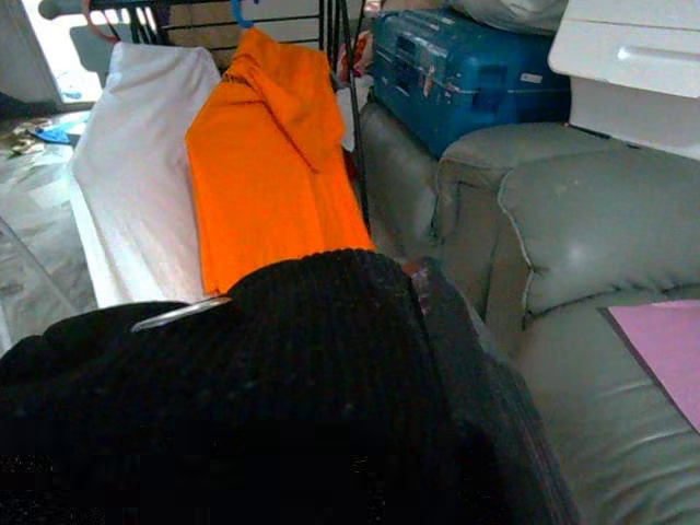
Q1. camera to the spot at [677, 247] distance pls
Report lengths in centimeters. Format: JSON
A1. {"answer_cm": 66.3}

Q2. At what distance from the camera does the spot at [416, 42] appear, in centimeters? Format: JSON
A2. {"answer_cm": 100.1}

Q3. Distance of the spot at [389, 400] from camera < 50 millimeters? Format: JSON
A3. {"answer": false}

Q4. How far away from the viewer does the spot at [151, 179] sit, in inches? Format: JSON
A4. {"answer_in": 27.6}

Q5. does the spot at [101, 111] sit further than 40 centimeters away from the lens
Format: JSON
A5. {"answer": true}

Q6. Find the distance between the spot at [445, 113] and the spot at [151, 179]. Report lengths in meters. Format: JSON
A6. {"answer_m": 0.583}

